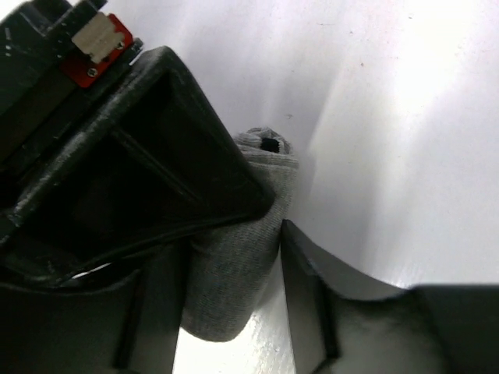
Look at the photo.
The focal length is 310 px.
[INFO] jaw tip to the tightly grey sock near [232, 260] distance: 26 millimeters
